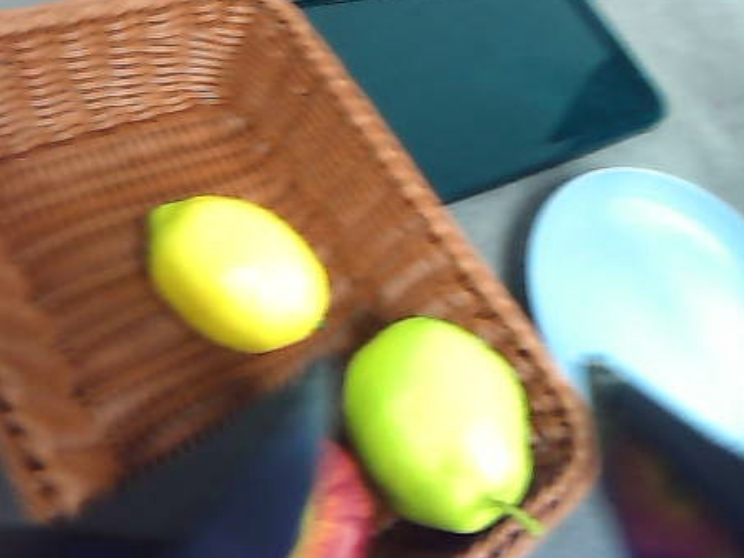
Sideways, where's the lemon at (236, 274) compared to the fingertips?
A) right: 89 millimetres
B) left: 89 millimetres
B
Is the wicker basket at (68, 80) located at the right of the gripper, in this picture?
A) Yes
B) No
B
How far away does the wicker basket at (68, 80) sit from the point where this was shot?
A) 344 millimetres
B) 179 millimetres
A
